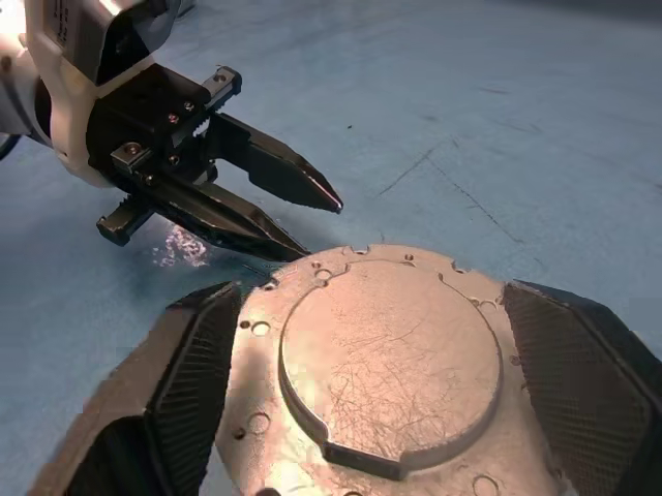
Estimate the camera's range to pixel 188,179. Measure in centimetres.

~17.8cm

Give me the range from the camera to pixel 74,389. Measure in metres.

~0.164m

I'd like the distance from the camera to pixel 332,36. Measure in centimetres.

~46.6cm

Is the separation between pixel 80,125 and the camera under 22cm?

yep

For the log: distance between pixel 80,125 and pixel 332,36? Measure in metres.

~0.383m

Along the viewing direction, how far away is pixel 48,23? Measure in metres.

~0.127m

